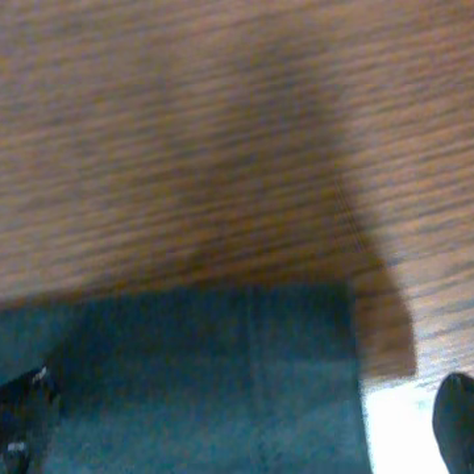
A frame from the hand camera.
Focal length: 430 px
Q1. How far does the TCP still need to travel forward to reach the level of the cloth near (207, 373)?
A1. 0.006 metres.

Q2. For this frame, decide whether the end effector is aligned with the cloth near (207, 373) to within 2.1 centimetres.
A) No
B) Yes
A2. B

